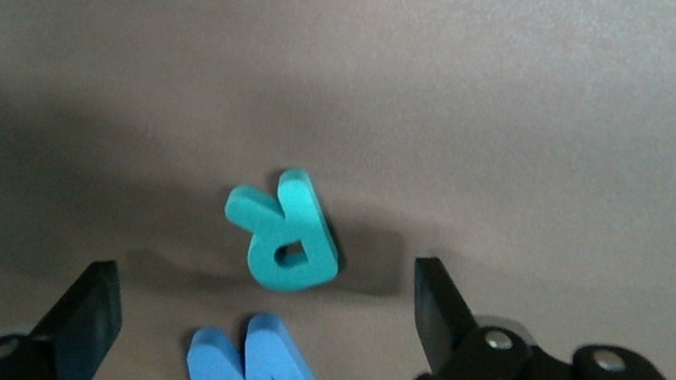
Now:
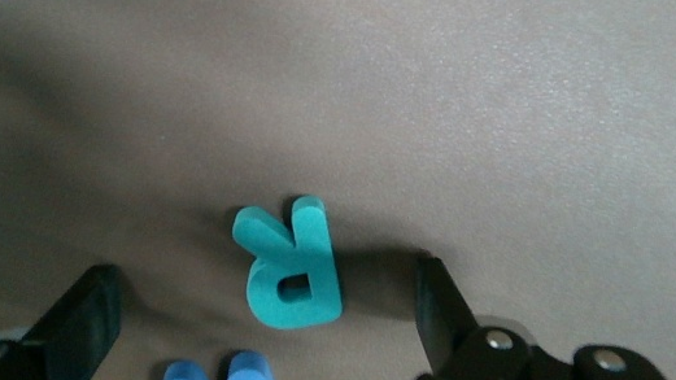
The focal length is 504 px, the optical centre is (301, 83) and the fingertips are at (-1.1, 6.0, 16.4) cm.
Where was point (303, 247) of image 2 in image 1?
[293, 219]
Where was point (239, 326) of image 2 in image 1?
[250, 290]
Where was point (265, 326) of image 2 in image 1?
[270, 291]
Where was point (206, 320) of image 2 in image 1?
[219, 290]
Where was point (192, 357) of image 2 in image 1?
[213, 323]
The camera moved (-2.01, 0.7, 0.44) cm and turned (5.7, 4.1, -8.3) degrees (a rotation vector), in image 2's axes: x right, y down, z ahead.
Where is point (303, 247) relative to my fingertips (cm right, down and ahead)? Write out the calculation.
Match in image 1: (293, 219)
Lens distortion: small
Without the rotation = (293, 219) rotated by (-5.7, -4.1, 8.3) degrees = (232, 270)
Shift in x = 232 - 303 = -71 px
Pixels from centre = 232 - 301 = -69 px
Depth = (focal length · move right - pixels from centre · move ahead) / shift = (504 · (-2.01) - (-69) · 0.44) / (-71) = (-1013.04 - (-30.36)) / (-71) = -982.68 / (-71) = 13.8 cm
Right of the camera = (x - centre x) · depth / focal length = (303 - 301) · 13.8 / 504 = 0.1 cm
Down from the camera = (y - centre y) · depth / focal length = (247 - 83) · 13.8 / 504 = 4.5 cm
Offset = (right, down, depth) - fingertips = (0.1, 4.5, 13.8) - (-1.1, 6.0, 16.4) = (1.2, -1.5, -2.6) cm
Between the fingers? maybe
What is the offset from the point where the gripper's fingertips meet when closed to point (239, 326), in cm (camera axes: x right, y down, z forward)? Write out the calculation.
Match in image 1: (250, 290)
Lens distortion: small
Without the rotation = (250, 290) rotated by (-5.7, -4.1, 8.3) degrees = (175, 341)
Shift in x = 175 - 239 = -64 px
Pixels from centre = 175 - 301 = -126 px
Depth = (focal length · move right - pixels from centre · move ahead) / shift = (504 · (-2.01) - (-126) · 0.44) / (-64) = (-1013.04 - (-55.44)) / (-64) = -957.6 / (-64) = 15.0 cm
Right of the camera = (x - centre x) · depth / focal length = (239 - 301) · 15.0 / 504 = -1.8 cm
Down from the camera = (y - centre y) · depth / focal length = (326 - 83) · 15.0 / 504 = 7.2 cm
Offset = (right, down, depth) - fingertips = (-1.8, 7.2, 15.0) - (-1.1, 6.0, 16.4) = (-0.7, 1.2, -1.4) cm
Between the fingers? maybe
